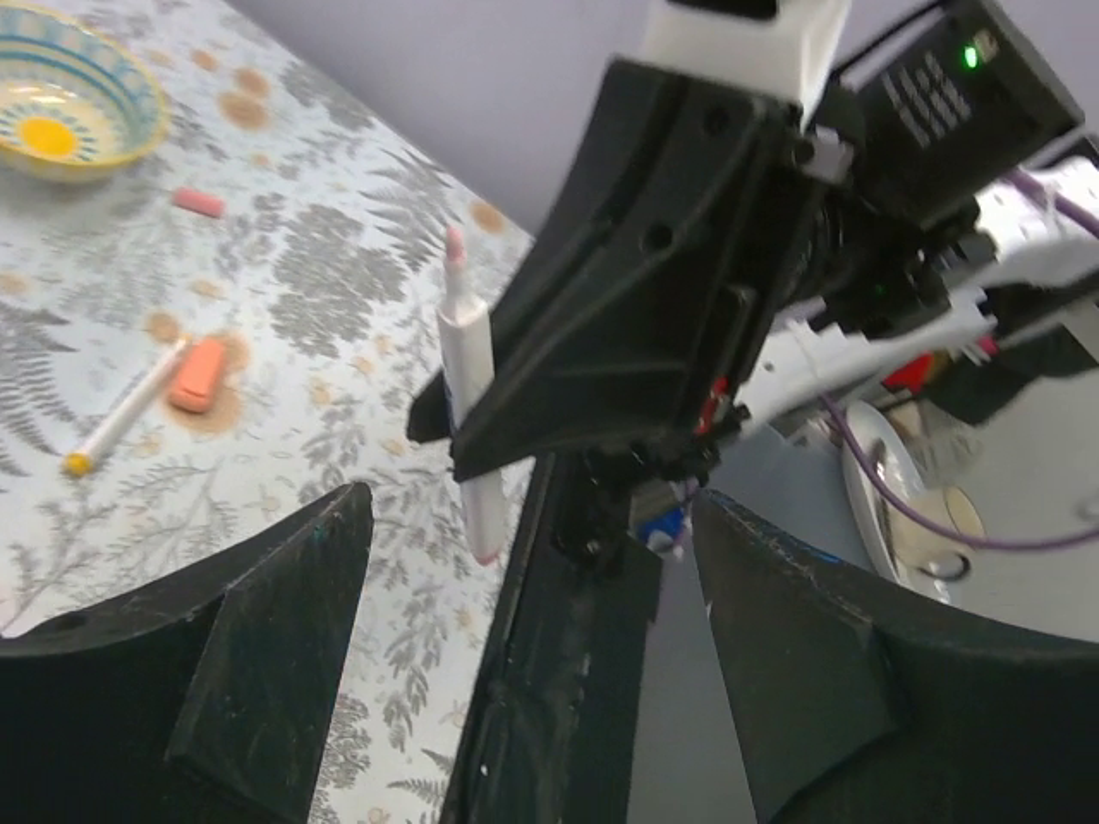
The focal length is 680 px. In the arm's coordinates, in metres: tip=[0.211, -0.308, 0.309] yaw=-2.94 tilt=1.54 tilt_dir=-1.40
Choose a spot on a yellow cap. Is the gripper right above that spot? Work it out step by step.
Yellow cap: at (78, 464)
Spot straight below the gripper: (203, 735)
Error right in the picture: about -0.101 m
Error up in the picture: about 0.116 m
Picture right, in the arm's axes = (cos(yaw), sin(yaw)) = (cos(-2.94), sin(-2.94)) = (-0.980, -0.200)
Picture up, in the arm's axes = (-sin(yaw), cos(yaw)) = (0.200, -0.980)
Move = error right * picture right + error up * picture up = -0.101 * (-0.980, -0.200) + 0.116 * (0.200, -0.980) = (0.122, -0.093) m
Goal = tip + move = (0.211, -0.308) + (0.122, -0.093) = (0.333, -0.401) m
Length of the move = sqrt(0.122^2 + (-0.093)^2) = 0.153 m
Lined up (within 0.02 m)? 0.153 >= 0.02, so no
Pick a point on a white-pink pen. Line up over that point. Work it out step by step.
White-pink pen: at (464, 313)
Spot straight below the gripper: (203, 735)
Error right in the picture: about -0.024 m (as if seen from straight overhead; perspective puts the point's pixel right of the landing spot)
Error up in the picture: about 0.039 m
Picture right, in the arm's axes = (cos(yaw), sin(yaw)) = (cos(-2.94), sin(-2.94)) = (-0.980, -0.200)
Picture up, in the arm's axes = (-sin(yaw), cos(yaw)) = (0.200, -0.980)
Move = error right * picture right + error up * picture up = -0.024 * (-0.980, -0.200) + 0.039 * (0.200, -0.980) = (0.031, -0.033) m
Goal = tip + move = (0.211, -0.308) + (0.031, -0.033) = (0.242, -0.341) m
Length of the move = sqrt(0.031^2 + (-0.033)^2) = 0.045 m
Lined up before the move (within 0.02 m)? 0.045 >= 0.02, so no
